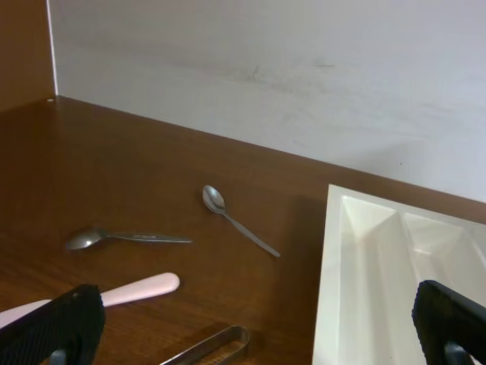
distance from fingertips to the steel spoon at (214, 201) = 14 inches.
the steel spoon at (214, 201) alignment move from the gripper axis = Left by 2 inches, then down by 6 inches.
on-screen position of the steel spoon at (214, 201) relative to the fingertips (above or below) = Above.
